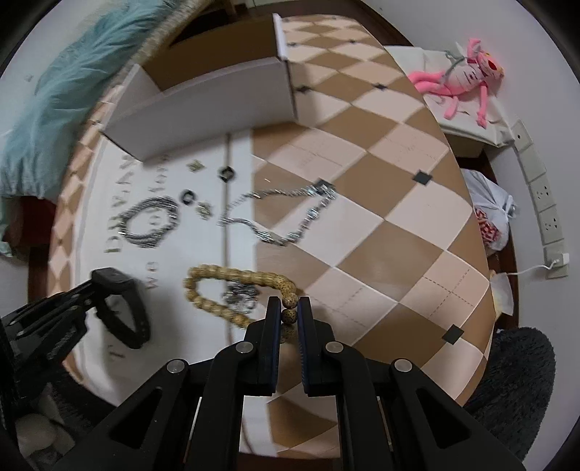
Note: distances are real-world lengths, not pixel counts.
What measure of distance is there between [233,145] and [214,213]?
0.215ft

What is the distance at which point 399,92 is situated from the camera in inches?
6.73

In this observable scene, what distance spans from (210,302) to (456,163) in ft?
0.767

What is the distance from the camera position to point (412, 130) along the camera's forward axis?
0.520ft

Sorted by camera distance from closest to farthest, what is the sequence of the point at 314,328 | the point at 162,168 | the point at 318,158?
1. the point at 314,328
2. the point at 318,158
3. the point at 162,168

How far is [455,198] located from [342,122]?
11.5 cm

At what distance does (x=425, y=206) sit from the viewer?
14.2 centimetres

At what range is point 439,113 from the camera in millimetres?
418

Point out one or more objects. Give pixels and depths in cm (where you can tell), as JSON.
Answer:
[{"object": "wooden bead bracelet", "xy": [232, 286]}, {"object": "round table", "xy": [381, 225], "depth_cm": 14.7}, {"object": "plastic bag", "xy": [489, 217]}, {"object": "pink plush toy", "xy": [460, 80]}]

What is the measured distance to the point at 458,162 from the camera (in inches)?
21.01

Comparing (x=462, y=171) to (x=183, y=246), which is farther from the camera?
(x=462, y=171)

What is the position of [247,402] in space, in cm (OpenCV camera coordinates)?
(-3.0, 11.7, 13.5)

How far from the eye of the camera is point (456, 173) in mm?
141

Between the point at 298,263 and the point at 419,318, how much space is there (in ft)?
0.300

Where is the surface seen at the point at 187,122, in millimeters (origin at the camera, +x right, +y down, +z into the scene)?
(-88, -109, 160)

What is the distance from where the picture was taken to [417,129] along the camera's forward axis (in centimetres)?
15.8

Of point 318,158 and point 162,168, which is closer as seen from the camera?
point 318,158

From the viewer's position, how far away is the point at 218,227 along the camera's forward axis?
0.166 meters
